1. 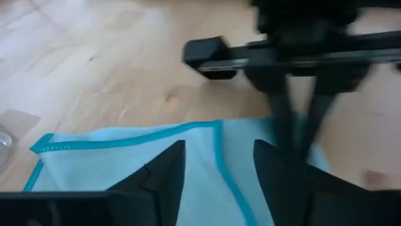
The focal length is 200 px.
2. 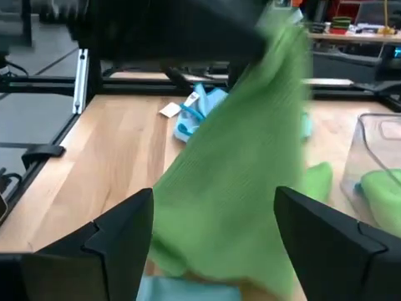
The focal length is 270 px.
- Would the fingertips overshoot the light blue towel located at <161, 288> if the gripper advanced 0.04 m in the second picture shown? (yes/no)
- No.
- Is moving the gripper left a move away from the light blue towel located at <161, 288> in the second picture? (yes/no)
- No.
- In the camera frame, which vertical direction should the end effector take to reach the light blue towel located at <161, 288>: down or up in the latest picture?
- Down.
